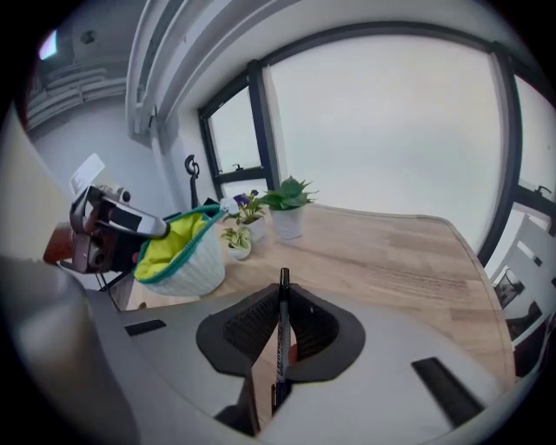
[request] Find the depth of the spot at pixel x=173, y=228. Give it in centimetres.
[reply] roughly 14.3 cm
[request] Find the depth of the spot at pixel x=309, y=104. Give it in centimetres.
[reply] roughly 67.9 cm
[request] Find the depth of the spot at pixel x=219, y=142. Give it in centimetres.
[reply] roughly 126.0 cm
